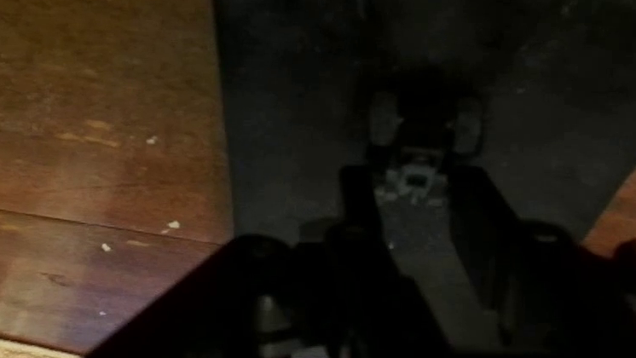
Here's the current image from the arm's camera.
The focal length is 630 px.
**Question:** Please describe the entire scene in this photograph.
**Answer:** The photograph shows a reddish-brown wooden surface with a large, dark, flat area covering much of the view. A small object with a pale front and a rounded grey shape on either side rests on the dark area, between the black fingers of a gripper. The image is dimly lit, and small pale specks are scattered over the wood.

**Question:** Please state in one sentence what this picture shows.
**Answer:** The picture shows a dark gripper positioned over a small grey and black object on a dark, flat area beside a brown wooden surface.

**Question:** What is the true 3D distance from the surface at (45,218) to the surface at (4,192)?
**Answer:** 2.0 centimetres.

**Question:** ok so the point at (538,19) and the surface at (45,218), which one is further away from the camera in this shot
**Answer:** The surface at (45,218).

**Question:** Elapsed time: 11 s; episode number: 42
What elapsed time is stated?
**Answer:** 11 s

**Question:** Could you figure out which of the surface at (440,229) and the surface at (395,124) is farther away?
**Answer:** The surface at (440,229).

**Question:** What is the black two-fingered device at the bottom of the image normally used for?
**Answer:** Gripping and holding objects.

